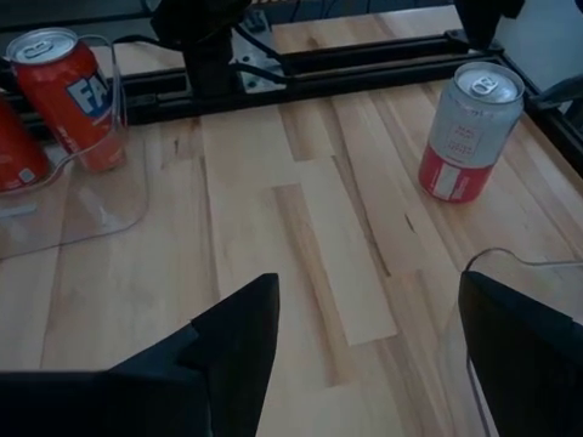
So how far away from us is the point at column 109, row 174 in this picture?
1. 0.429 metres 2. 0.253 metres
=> 1
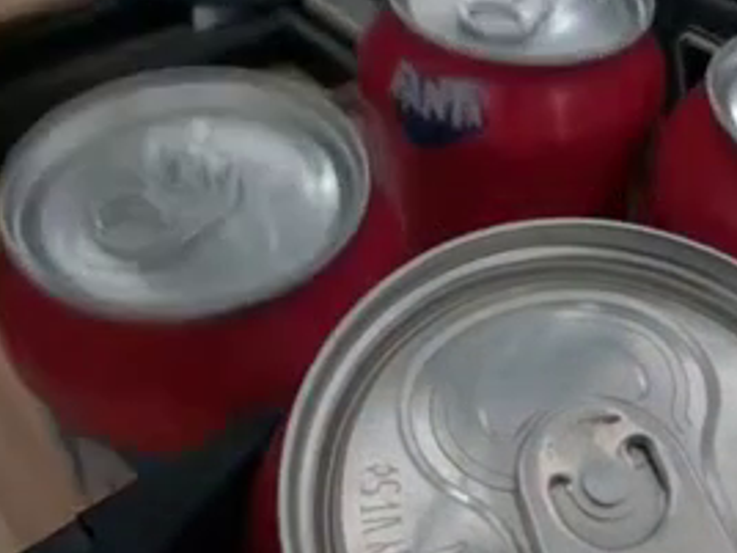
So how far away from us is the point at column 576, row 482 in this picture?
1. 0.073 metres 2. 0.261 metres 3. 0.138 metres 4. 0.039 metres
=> 1
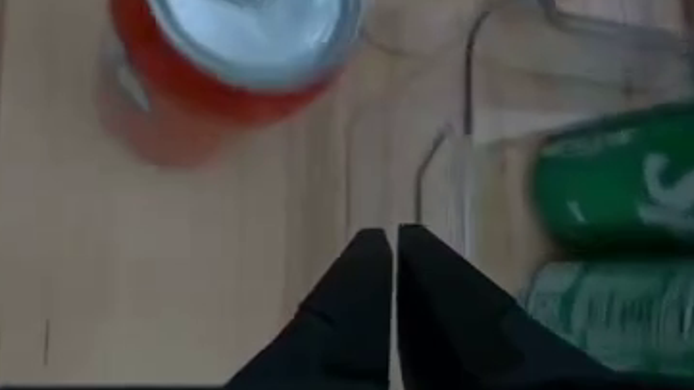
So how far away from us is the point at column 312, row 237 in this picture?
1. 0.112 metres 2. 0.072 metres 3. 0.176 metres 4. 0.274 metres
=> 4
